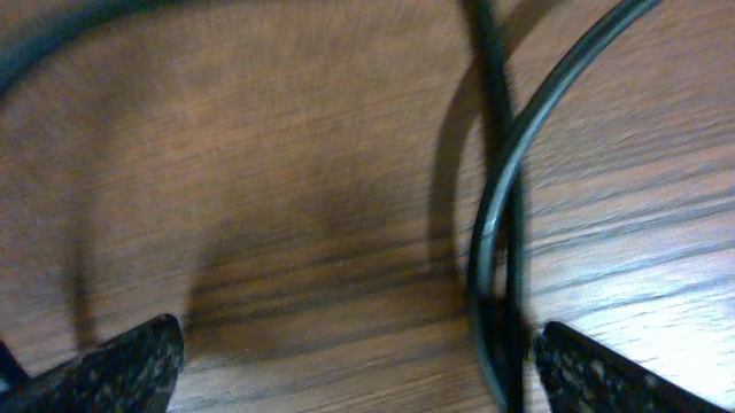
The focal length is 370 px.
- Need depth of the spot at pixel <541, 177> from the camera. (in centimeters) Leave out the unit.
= 11
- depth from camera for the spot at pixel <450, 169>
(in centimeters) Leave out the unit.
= 11
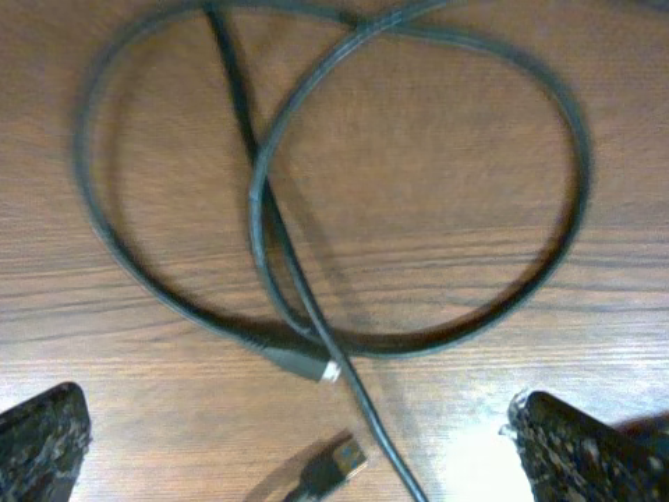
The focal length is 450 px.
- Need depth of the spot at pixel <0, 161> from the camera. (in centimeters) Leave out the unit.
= 18
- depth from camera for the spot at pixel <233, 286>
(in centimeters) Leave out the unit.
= 20
